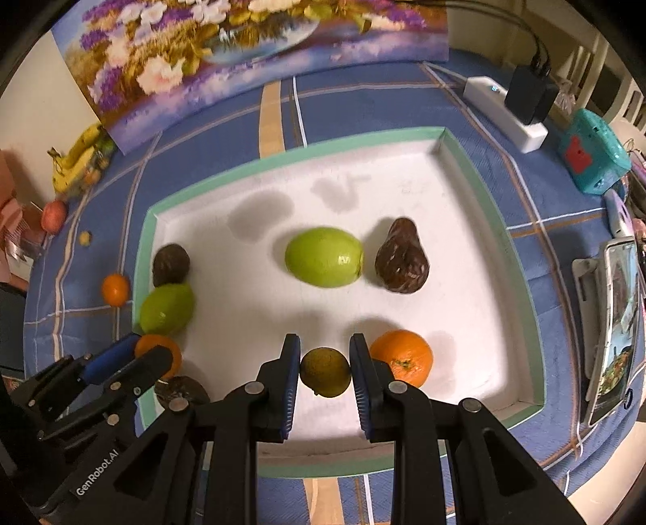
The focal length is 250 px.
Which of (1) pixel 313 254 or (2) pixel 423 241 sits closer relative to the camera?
(1) pixel 313 254

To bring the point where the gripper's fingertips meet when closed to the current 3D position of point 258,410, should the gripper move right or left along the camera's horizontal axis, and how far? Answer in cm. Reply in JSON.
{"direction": "left", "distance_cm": 2.1}

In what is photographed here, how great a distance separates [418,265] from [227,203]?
0.17m

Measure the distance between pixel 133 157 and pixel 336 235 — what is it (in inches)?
16.00

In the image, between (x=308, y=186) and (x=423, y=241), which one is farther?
(x=308, y=186)

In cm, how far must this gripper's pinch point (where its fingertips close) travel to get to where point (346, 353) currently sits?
3.4

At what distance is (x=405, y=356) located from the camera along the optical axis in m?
0.12

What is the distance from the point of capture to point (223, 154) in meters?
0.23

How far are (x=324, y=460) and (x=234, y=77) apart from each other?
450 millimetres

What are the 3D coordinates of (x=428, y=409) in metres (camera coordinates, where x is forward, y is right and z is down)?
(0.062, 0.032, 0.040)

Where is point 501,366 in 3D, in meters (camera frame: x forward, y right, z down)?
(0.134, 0.128, 0.063)

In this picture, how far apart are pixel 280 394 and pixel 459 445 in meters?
0.06

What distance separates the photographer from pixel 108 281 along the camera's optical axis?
187mm

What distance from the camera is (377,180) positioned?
19.2 centimetres

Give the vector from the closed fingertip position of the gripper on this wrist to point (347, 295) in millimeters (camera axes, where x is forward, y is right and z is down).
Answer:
(39, 16, -24)

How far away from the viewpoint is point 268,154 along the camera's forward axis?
21.5 cm

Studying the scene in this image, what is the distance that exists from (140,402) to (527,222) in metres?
0.36

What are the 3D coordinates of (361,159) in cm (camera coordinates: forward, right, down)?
(19.6, 3.5, -10.2)

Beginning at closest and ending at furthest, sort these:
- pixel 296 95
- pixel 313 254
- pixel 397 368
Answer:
pixel 397 368 < pixel 313 254 < pixel 296 95

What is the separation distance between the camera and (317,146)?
179mm

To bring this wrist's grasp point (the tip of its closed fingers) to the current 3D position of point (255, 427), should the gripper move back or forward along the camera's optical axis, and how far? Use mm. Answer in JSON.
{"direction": "back", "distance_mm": 67}

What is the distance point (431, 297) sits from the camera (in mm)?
158

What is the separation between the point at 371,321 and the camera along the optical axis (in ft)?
0.53

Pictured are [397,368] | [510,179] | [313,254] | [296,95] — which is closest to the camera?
[397,368]

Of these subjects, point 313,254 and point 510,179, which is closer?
point 313,254

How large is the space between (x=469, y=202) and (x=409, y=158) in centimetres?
6.6

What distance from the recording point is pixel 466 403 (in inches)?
2.45
